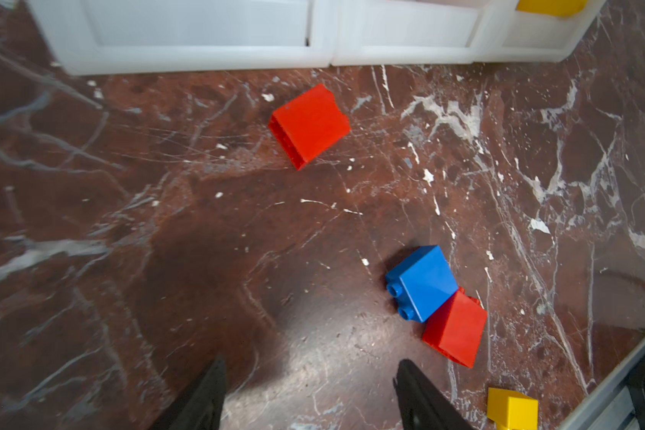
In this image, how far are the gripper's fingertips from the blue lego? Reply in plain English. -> 10.1 centimeters in a straight line.
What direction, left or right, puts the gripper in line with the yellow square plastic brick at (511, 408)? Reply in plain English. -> Right, as far as I can tell.
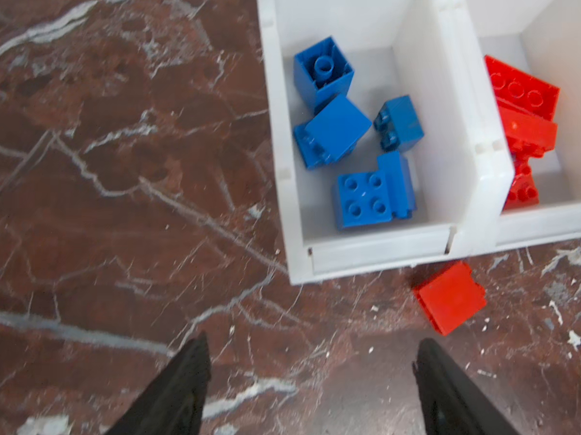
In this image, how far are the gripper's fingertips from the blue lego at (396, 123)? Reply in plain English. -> 17.4 centimeters in a straight line.
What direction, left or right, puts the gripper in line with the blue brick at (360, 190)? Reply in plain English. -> Right, as far as I can tell.
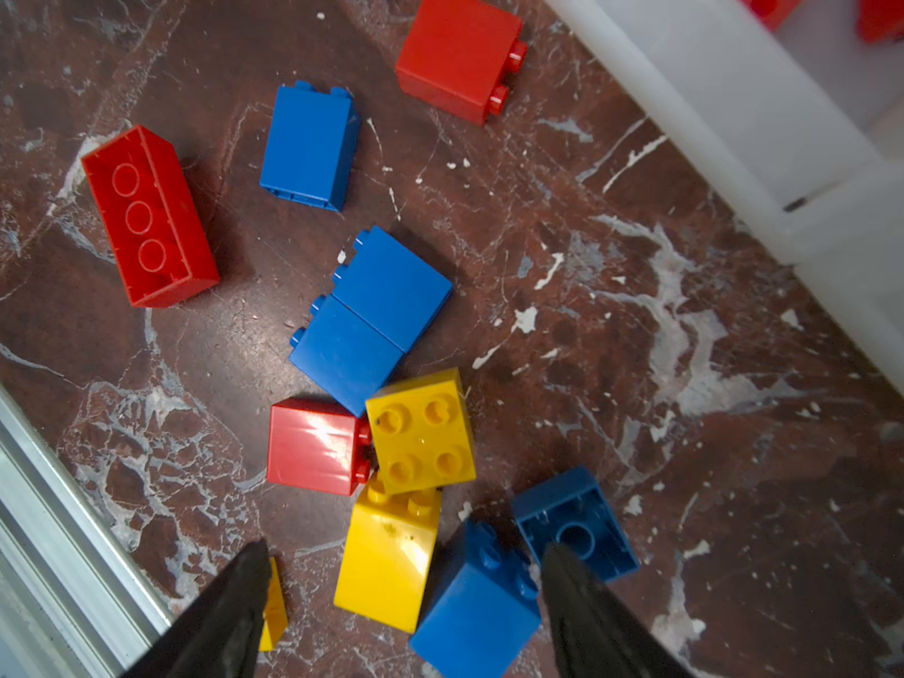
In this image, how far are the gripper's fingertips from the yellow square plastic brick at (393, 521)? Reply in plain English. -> 4.6 centimeters in a straight line.
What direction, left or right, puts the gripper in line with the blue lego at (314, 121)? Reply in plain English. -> Left, as far as I can tell.
